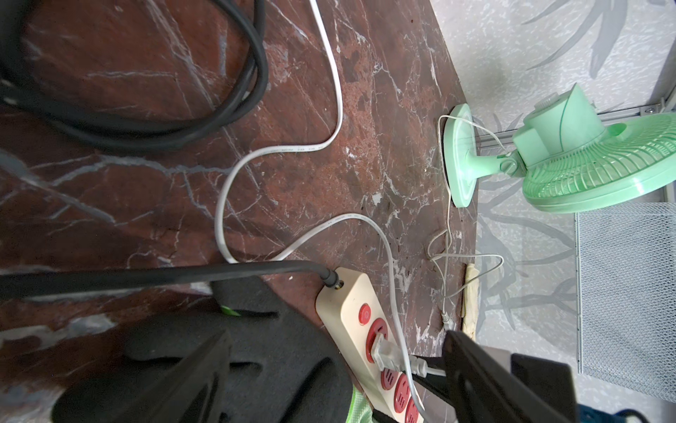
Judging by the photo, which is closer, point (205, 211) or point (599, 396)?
point (205, 211)

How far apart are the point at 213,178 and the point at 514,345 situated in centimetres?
83.4

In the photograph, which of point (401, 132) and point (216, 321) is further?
point (401, 132)

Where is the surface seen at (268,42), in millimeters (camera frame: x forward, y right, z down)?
(169, -48, -112)

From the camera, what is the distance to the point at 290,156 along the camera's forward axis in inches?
7.22

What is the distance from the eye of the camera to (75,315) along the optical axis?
0.097m

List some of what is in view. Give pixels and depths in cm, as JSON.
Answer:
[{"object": "white plug", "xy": [383, 354], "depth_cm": 21.2}, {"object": "black glove", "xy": [256, 358], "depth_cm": 14.1}]

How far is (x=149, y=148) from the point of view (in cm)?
10.8

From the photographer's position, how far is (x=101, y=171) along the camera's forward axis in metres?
0.104

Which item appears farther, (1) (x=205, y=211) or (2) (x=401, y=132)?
(2) (x=401, y=132)

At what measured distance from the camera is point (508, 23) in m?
0.466

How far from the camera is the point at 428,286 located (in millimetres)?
405

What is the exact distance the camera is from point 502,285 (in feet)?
2.267

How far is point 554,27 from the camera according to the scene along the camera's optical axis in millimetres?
461

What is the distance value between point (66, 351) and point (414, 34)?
468mm

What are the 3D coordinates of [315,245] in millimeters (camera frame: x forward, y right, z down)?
(204, -18, 28)

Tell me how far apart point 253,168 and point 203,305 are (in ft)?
0.273

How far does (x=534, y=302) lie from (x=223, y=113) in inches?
32.88
